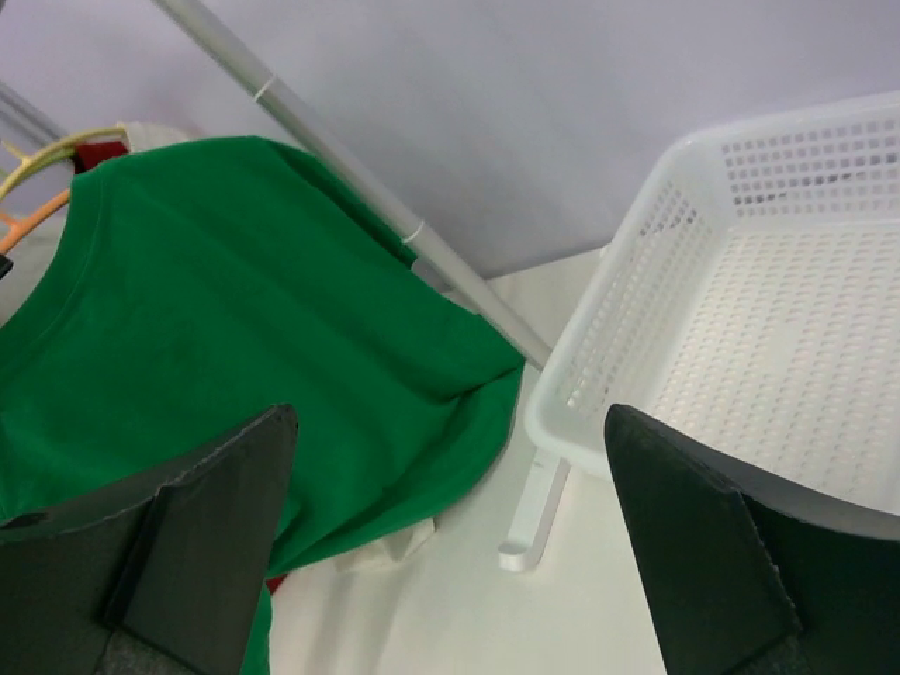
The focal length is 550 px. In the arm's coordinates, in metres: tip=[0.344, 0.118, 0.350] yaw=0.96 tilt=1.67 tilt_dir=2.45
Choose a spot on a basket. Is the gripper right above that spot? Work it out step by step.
Basket: at (736, 315)
Going straight down, the gripper lands: below the image
Offset right in the image ≈ 0.087 m
Offset up in the image ≈ 0.286 m
Image right, in the arm's axes = (cos(yaw), sin(yaw)) = (cos(0.96), sin(0.96)) = (0.574, 0.819)
Image up, in the arm's axes = (-sin(yaw), cos(yaw)) = (-0.819, 0.574)
Move = offset right · image right + offset up · image up = 0.087 · (0.574, 0.819) + 0.286 · (-0.819, 0.574) = (-0.184, 0.235) m
Target = tip + move = (0.344, 0.118) + (-0.184, 0.235) = (0.160, 0.353) m
Length of the move = √((-0.184)² + 0.235²) = 0.298 m
Lined up (within 0.02 m)? 0.298 ≥ 0.02, so no
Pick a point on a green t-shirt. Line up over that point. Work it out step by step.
Green t-shirt: at (220, 284)
Going straight down, the gripper lands: below the image
Offset right in the image ≈ -0.220 m
Offset up in the image ≈ 0.239 m
Image right, in the arm's axes = (cos(yaw), sin(yaw)) = (cos(0.96), sin(0.96)) = (0.574, 0.819)
Image up, in the arm's axes = (-sin(yaw), cos(yaw)) = (-0.819, 0.574)
Move = offset right · image right + offset up · image up = -0.220 · (0.574, 0.819) + 0.239 · (-0.819, 0.574) = (-0.322, -0.043) m
Target = tip + move = (0.344, 0.118) + (-0.322, -0.043) = (0.022, 0.075) m
Length of the move = √((-0.322)² + (-0.043)²) = 0.325 m
Already lined up (within 0.02 m)? 0.325 ≥ 0.02, so no
